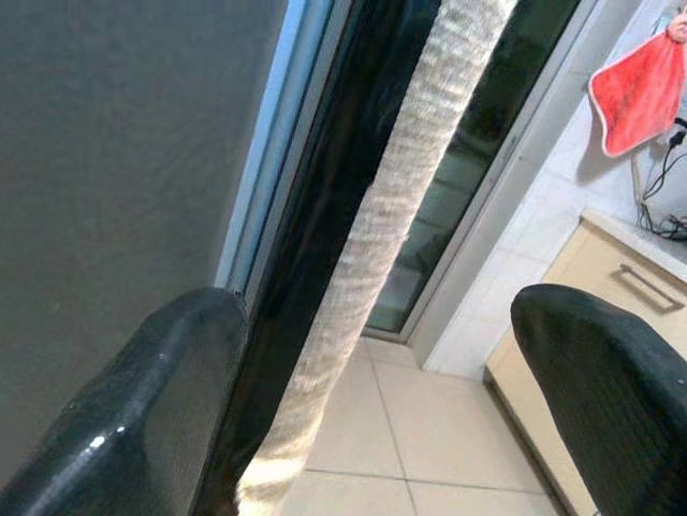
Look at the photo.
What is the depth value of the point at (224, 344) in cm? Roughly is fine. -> It's 8cm away.
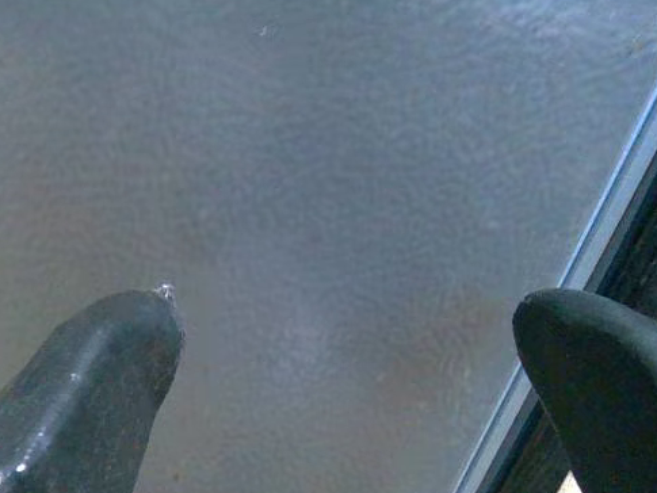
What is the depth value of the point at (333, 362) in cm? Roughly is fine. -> It's 16cm away.
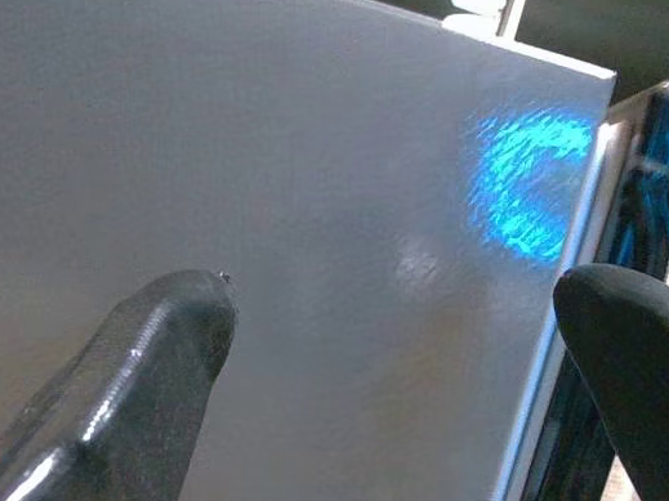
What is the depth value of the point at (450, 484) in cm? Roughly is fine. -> It's 12cm away.
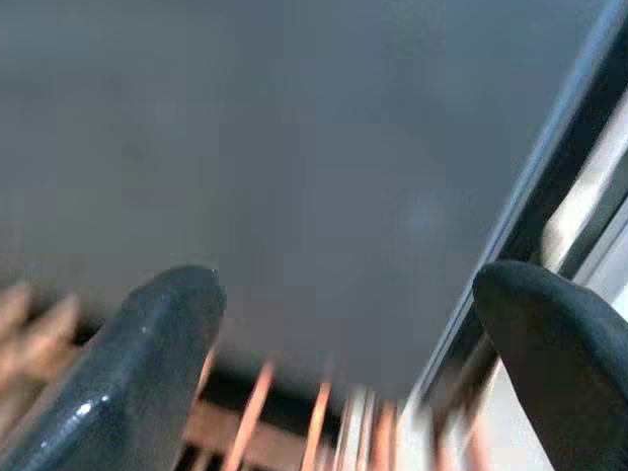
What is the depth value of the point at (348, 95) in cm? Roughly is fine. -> It's 18cm away.
